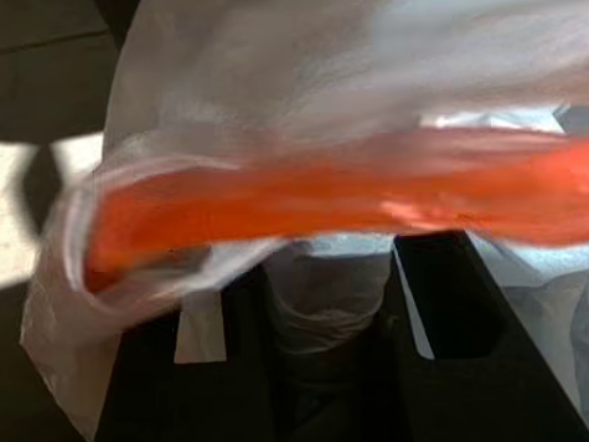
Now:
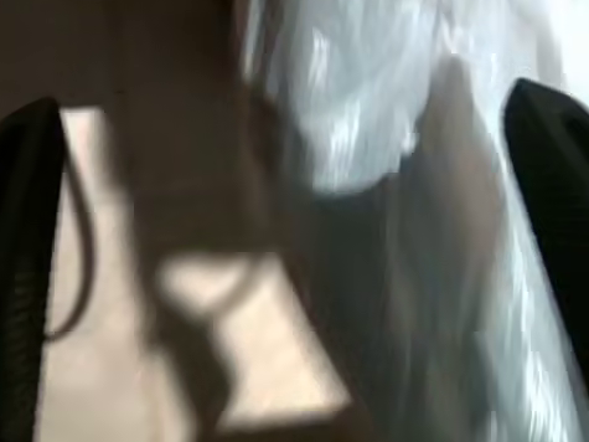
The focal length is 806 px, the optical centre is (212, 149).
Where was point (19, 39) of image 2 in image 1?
out of view
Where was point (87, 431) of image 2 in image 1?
out of view
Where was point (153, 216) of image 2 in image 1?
out of view
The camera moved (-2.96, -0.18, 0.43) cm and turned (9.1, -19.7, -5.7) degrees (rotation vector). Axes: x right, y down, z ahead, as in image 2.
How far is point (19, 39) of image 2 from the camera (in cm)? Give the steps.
Match in image 1: out of view, so can't triangulate
Estimated depth ≈ 38.5 cm
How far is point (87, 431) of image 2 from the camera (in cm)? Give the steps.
Match in image 1: out of view, so can't triangulate
Estimated depth ≈ 45.1 cm
